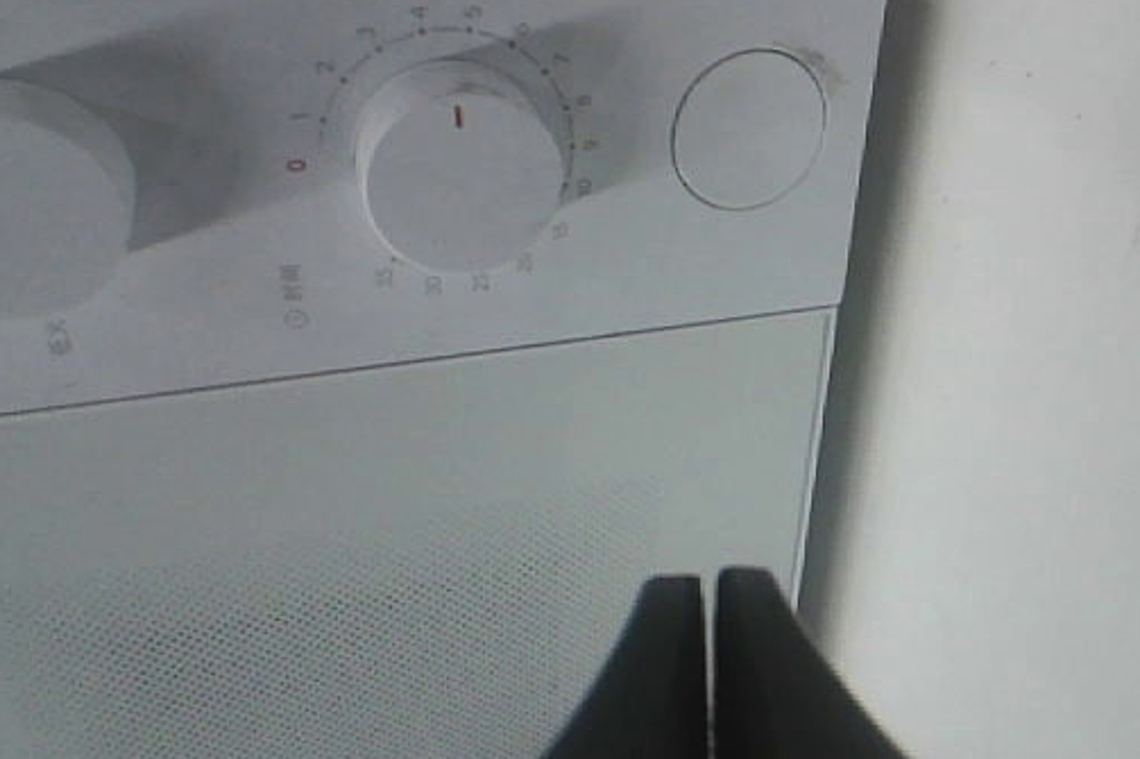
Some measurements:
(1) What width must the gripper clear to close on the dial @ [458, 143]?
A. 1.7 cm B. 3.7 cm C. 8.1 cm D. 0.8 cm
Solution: B. 3.7 cm
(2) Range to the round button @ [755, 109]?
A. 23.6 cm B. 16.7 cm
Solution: A. 23.6 cm
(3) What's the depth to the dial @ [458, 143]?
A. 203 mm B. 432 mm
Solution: A. 203 mm
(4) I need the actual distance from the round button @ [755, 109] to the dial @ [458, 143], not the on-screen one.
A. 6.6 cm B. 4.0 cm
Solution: A. 6.6 cm
